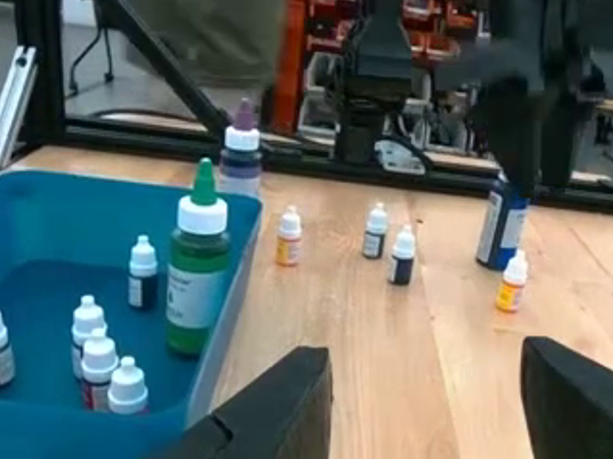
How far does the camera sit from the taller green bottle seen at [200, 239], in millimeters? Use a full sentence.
The photo places the taller green bottle seen at [200, 239] at a depth of 344 mm.

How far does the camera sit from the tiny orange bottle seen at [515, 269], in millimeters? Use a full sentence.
The photo places the tiny orange bottle seen at [515, 269] at a depth of 481 mm.

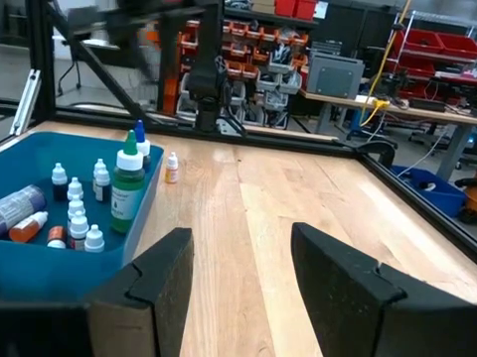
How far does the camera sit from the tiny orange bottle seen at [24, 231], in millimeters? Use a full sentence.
The photo places the tiny orange bottle seen at [24, 231] at a depth of 319 mm.

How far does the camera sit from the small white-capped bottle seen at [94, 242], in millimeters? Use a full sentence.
The photo places the small white-capped bottle seen at [94, 242] at a depth of 286 mm.

